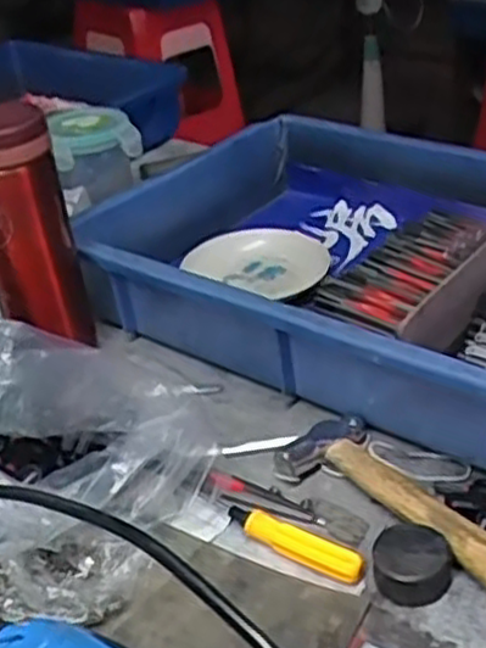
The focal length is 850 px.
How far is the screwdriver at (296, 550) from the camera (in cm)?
46.0
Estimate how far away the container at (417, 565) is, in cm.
43.5
